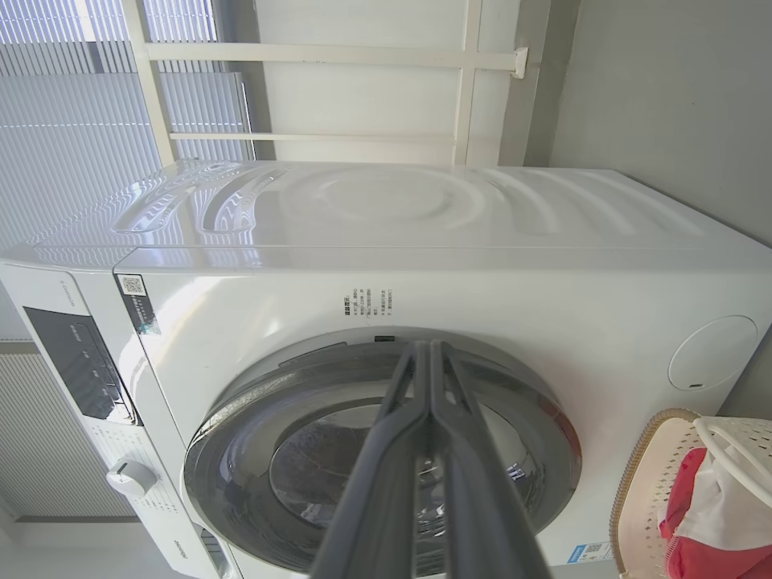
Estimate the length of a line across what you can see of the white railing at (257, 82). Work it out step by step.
Real size ≈ 76.9 cm
Edges: (140, 82), (474, 82)
Size in pixels = 474 - 140 = 334 px
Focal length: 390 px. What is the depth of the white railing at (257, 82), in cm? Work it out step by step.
Depth = focal length × real size / size in pixels = 390 × 76.9 / 334 = 89.8 cm
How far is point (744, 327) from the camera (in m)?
0.41
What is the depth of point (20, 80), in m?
0.96
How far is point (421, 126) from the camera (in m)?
1.07
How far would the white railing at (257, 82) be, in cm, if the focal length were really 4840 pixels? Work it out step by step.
Depth = focal length × real size / size in pixels = 4840 × 76.9 / 334 = 1114.4 cm
